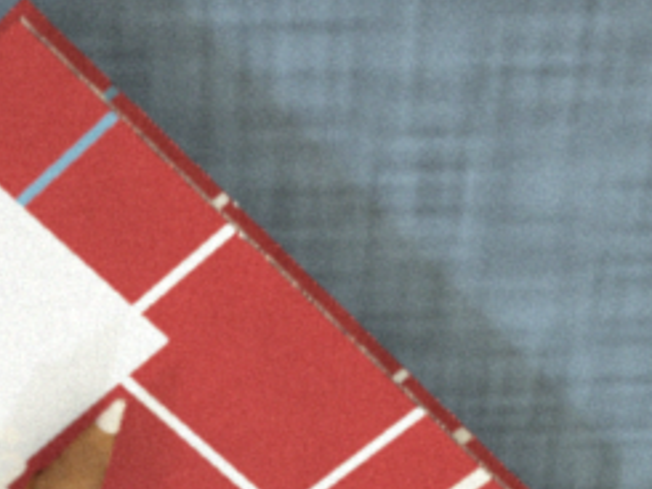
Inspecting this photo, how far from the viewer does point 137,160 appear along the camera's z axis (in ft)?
0.511

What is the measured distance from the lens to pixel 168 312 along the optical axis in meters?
0.166

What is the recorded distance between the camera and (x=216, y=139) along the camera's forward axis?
168 millimetres

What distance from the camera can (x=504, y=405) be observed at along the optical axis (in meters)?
0.194

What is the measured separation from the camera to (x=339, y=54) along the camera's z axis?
6.53 inches

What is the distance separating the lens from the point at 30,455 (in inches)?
6.78

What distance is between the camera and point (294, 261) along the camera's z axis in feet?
0.581

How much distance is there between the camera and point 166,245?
6.35 inches

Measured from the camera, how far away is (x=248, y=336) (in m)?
0.169
